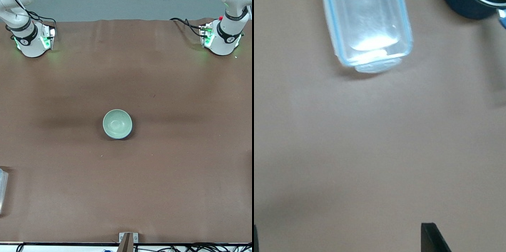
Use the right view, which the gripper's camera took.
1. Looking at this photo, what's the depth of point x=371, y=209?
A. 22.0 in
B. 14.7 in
A
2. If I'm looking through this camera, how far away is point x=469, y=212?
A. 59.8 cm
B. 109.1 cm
A
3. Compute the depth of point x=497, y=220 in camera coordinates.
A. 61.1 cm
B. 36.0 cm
A
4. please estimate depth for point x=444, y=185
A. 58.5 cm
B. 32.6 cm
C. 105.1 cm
A
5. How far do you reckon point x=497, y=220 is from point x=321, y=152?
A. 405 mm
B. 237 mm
A
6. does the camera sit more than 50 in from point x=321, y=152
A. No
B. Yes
A
